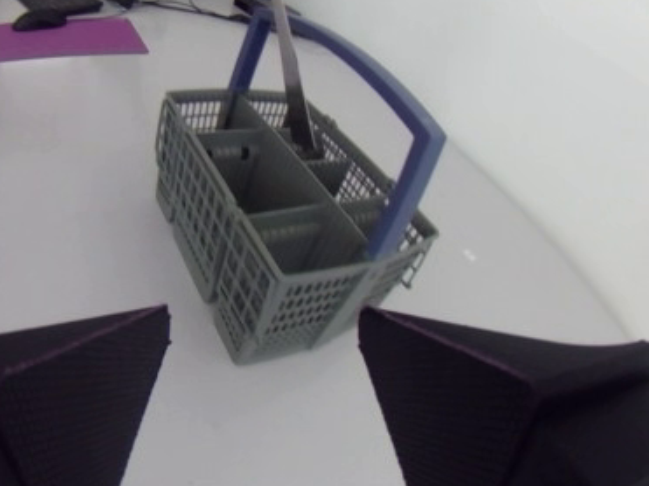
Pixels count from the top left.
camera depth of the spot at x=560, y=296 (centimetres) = 54.3
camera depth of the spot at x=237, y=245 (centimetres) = 24.4
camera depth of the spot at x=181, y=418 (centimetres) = 24.3
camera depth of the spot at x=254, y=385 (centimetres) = 28.4
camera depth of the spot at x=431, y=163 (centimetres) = 21.0
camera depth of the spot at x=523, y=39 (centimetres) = 62.4
